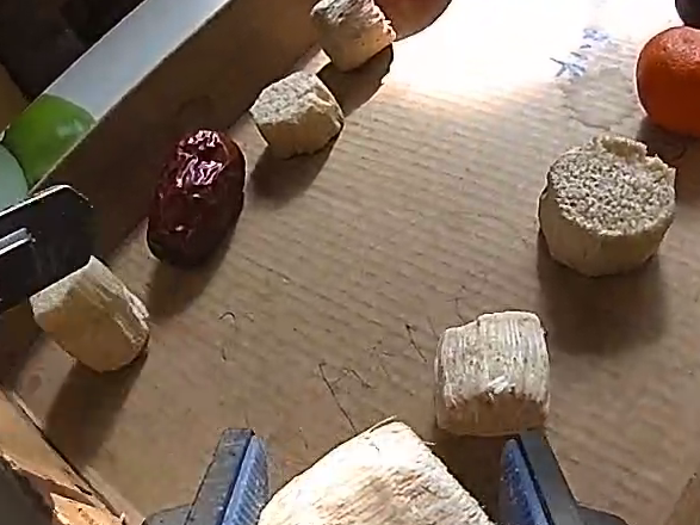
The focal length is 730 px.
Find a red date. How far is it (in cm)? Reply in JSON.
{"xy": [199, 191], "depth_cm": 21.4}
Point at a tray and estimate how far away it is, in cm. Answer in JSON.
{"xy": [398, 234], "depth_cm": 20.7}
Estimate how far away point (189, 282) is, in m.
0.221
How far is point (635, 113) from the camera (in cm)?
20.9
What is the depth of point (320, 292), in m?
0.203
